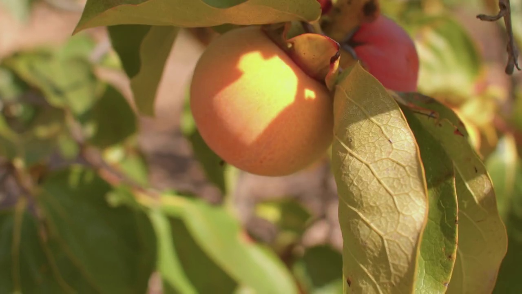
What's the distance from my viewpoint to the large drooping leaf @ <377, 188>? Maybe 29.2 cm.
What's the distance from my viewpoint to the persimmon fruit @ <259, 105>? Maybe 31.9 cm.
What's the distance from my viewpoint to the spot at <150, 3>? Maybe 30.1 cm.
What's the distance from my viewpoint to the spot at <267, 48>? Maybe 32.8 cm.
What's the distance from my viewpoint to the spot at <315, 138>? Maybe 32.8 cm.
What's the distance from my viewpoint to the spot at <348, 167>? Maybe 29.9 cm.
